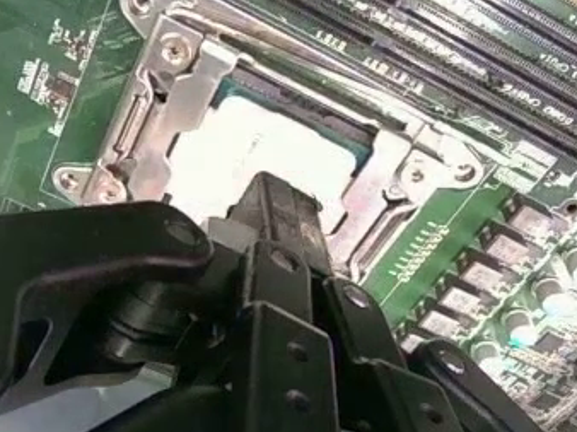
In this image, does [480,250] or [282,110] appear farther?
[480,250]

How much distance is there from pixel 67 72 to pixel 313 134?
0.067m

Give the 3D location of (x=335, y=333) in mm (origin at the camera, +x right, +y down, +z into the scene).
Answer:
(8, 20, 114)

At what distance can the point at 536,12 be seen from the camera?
0.537 feet

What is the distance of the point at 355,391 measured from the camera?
0.103m

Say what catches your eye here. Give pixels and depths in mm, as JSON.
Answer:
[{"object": "cpu", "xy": [248, 149], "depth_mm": 178}]

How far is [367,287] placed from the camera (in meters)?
0.209

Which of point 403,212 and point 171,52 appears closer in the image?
point 171,52

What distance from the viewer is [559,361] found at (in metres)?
0.222

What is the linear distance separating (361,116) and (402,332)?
2.93 inches

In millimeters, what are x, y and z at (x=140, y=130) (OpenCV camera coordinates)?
(-39, -23, 178)

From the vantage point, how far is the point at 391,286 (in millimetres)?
208

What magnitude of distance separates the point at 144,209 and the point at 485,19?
99mm

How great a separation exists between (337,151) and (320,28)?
0.102 ft

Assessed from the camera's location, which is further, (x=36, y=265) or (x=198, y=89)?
(x=198, y=89)

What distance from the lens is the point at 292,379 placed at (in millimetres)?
85

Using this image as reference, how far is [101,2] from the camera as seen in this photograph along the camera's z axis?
0.166 metres

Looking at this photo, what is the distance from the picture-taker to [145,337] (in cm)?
10.5
